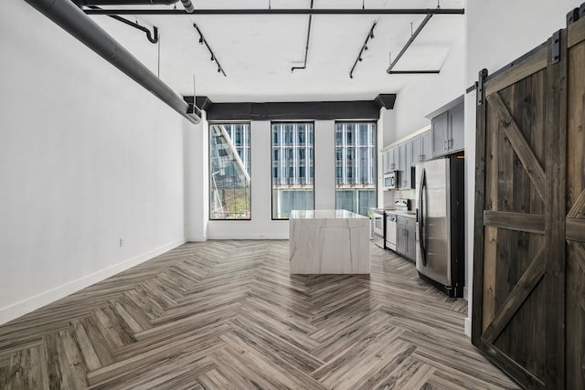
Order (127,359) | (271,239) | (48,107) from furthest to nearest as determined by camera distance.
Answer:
1. (271,239)
2. (48,107)
3. (127,359)

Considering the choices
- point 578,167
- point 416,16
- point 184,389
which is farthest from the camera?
point 416,16

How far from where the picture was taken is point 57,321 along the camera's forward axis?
110 inches

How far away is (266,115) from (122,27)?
3937 millimetres

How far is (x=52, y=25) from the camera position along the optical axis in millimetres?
3338

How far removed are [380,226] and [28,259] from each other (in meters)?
5.97

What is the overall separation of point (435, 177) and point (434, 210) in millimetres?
438

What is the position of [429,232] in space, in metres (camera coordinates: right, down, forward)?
(1.88, 0.52, 3.87)

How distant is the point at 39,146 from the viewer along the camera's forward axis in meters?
3.14

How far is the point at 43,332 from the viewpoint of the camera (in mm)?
2557

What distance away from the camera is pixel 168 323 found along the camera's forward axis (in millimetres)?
2709

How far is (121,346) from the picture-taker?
2.31 meters

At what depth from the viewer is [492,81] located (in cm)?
215

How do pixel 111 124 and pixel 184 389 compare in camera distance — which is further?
pixel 111 124

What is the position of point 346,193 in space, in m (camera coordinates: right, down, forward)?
(1.53, -0.05, 7.87)

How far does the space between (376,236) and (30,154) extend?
6428 mm

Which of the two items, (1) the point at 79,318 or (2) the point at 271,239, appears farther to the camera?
(2) the point at 271,239

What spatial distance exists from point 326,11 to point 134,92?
364 centimetres

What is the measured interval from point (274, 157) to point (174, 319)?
5659 mm

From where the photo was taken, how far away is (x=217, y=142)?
7.98m

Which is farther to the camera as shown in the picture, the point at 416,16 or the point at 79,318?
the point at 416,16

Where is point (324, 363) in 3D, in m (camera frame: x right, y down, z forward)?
(0.24, 1.23, 2.06)

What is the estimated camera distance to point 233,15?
3742 millimetres
